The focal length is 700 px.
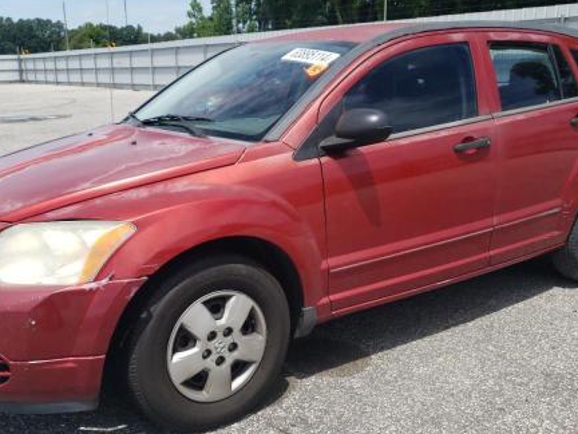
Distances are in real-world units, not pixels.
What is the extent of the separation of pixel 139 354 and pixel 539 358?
2058mm

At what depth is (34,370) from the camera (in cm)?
258

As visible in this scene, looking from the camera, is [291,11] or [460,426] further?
[291,11]

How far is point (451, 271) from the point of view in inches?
146

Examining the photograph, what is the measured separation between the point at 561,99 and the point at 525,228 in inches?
33.6

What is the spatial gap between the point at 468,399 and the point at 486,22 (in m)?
2.22

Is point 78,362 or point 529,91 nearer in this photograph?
point 78,362

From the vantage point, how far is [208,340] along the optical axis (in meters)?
2.85

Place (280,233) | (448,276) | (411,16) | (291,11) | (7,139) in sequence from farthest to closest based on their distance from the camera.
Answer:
(291,11) > (411,16) > (7,139) > (448,276) > (280,233)

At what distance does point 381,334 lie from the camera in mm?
3919

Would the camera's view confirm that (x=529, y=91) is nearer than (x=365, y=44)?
No

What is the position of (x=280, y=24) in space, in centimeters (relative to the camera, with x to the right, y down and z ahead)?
(-84, -1849, 6748)

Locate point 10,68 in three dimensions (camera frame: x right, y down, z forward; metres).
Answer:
(-21.64, -11.47, 54.31)

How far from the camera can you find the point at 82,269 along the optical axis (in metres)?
2.58

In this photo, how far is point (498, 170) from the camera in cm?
380

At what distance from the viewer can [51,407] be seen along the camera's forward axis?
2637 millimetres

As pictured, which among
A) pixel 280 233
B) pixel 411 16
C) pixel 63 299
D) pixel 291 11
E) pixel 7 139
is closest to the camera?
pixel 63 299

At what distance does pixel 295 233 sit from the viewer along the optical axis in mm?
3041

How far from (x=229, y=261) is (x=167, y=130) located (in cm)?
99

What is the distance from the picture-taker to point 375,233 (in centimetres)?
335

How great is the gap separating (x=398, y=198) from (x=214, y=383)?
1.25 m

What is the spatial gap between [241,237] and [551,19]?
16767 mm

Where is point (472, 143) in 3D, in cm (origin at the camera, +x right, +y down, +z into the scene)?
(96, -38, 366)
